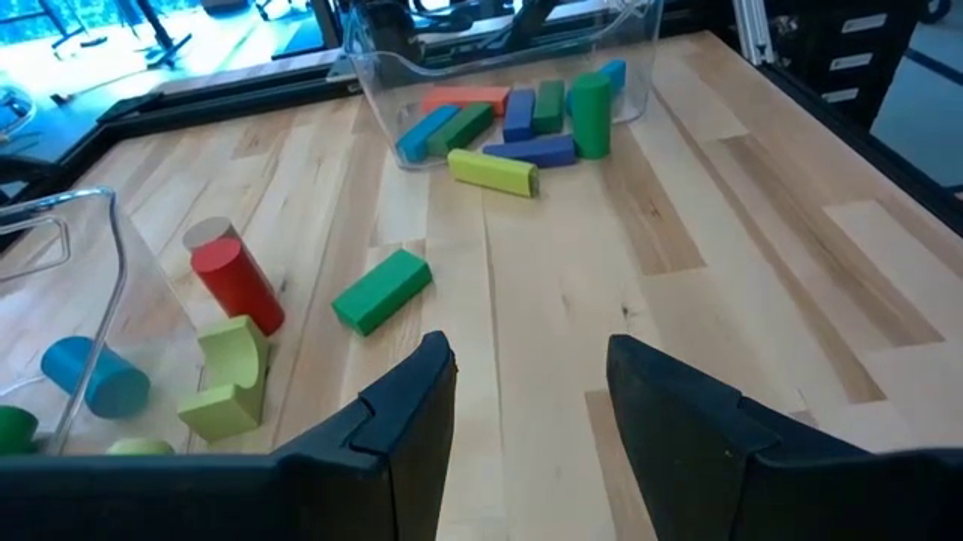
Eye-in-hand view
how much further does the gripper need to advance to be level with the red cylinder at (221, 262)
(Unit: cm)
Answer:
about 16.6cm
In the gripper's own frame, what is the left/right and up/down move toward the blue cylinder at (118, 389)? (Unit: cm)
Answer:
left 21.6cm, down 9.7cm
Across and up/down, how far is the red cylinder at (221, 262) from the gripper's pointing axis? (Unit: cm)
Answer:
left 16.2cm, down 3.2cm
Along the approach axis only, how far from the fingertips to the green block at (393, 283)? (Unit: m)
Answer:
about 0.190m
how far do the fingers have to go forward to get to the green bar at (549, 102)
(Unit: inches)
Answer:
about 14.3in
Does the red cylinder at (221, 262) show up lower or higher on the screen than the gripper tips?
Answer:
higher
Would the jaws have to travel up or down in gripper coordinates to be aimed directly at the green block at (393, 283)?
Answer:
down
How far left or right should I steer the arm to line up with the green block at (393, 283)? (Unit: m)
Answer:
left 0.069m
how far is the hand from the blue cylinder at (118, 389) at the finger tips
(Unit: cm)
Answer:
about 27.2cm
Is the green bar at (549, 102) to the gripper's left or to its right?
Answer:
right
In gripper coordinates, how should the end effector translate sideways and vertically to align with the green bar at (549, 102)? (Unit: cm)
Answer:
right 4.5cm, up 5.2cm
